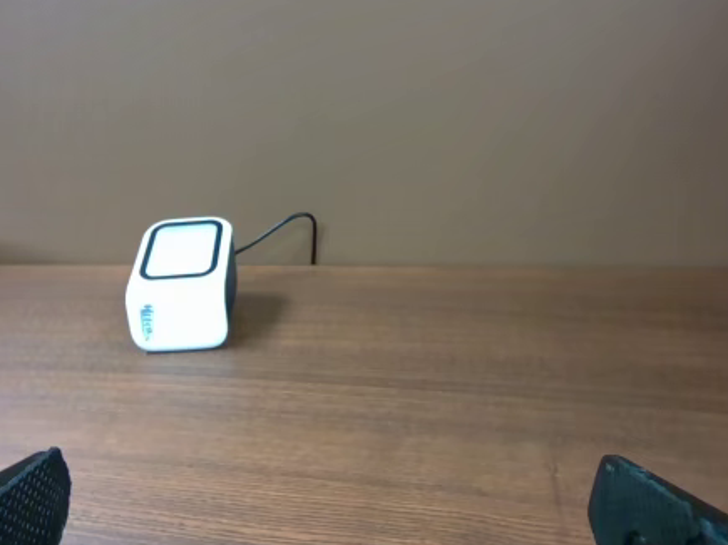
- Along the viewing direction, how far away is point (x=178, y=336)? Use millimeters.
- About 474 millimeters
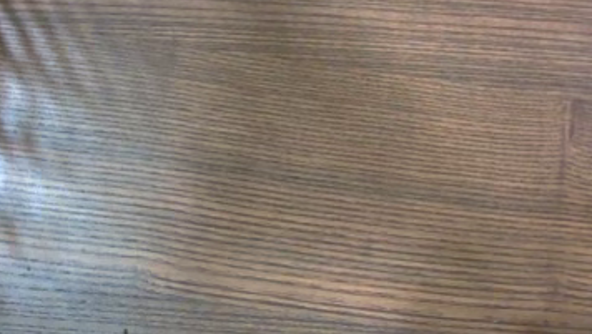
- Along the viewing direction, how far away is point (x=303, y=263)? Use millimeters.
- About 209 millimeters
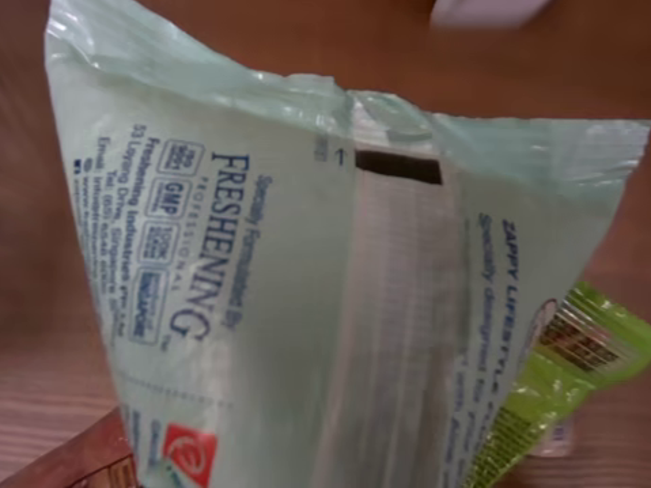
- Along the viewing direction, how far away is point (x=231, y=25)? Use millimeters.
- About 329 millimeters
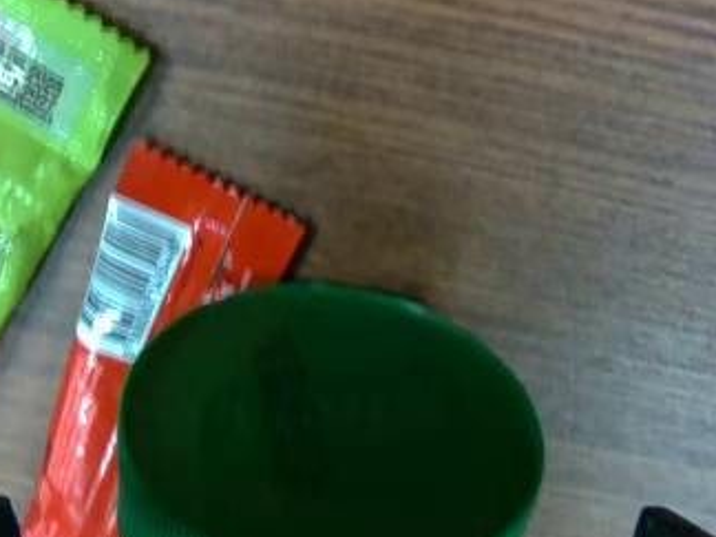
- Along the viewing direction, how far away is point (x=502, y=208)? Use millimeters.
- About 130 millimeters
